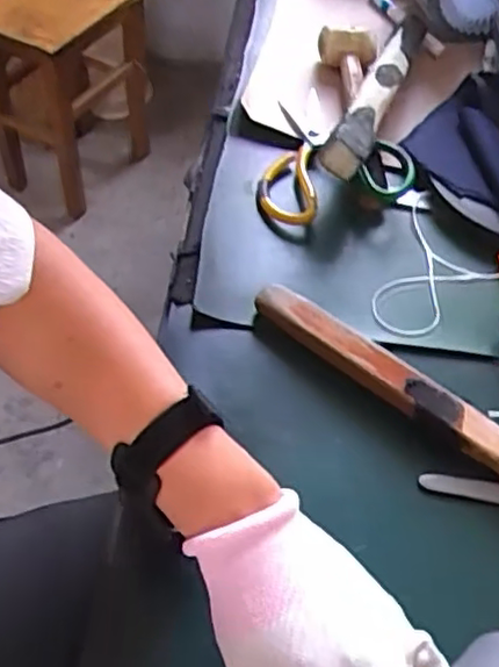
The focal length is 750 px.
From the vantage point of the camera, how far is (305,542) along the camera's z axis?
0.407m

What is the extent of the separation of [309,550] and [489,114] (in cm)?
50.7

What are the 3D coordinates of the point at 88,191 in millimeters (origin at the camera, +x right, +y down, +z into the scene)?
(-373, -329, 1709)

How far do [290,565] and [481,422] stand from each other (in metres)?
0.204

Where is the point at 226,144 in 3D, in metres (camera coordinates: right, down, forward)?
(-0.022, -0.183, 0.717)

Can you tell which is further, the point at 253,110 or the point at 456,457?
the point at 253,110

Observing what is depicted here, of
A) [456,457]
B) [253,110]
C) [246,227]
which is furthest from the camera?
[253,110]

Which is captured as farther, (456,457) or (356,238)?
(356,238)

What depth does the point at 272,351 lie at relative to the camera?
58.4cm

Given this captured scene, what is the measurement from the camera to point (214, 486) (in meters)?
0.404

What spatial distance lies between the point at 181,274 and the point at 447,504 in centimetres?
27.4

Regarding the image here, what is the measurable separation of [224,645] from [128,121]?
1678 mm

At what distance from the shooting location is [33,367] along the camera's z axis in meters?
0.438

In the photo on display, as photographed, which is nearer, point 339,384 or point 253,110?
point 339,384

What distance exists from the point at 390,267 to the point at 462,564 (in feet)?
0.857

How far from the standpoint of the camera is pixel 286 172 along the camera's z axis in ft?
2.302

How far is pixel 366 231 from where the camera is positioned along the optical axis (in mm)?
684

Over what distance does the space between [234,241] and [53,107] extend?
1111 mm

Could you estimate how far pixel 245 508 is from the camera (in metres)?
0.400

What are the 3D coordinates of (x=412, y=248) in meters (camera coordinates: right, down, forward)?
(0.144, -0.076, 0.665)

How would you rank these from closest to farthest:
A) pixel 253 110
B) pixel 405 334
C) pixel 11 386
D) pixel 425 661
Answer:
pixel 425 661 → pixel 405 334 → pixel 253 110 → pixel 11 386

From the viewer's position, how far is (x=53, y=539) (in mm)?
618

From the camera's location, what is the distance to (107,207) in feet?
5.548
